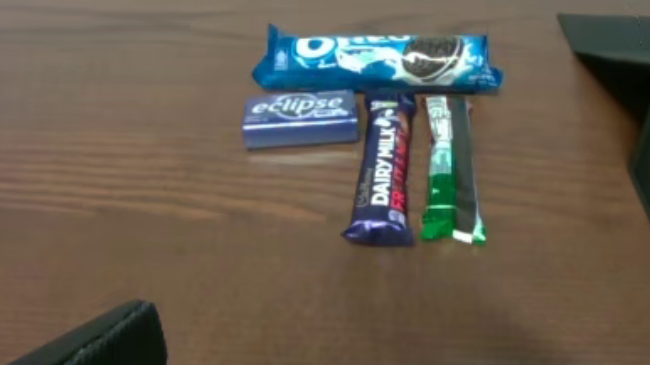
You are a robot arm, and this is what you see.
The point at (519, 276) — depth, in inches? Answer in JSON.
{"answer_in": 11.6}
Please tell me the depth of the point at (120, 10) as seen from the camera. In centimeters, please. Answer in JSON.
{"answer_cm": 57.8}
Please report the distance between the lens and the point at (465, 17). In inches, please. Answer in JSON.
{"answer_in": 20.9}
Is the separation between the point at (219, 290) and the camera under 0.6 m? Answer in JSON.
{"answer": true}
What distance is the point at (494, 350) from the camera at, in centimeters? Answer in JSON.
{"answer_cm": 26.5}
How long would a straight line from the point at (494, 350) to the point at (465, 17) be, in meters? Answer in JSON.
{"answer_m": 0.370}
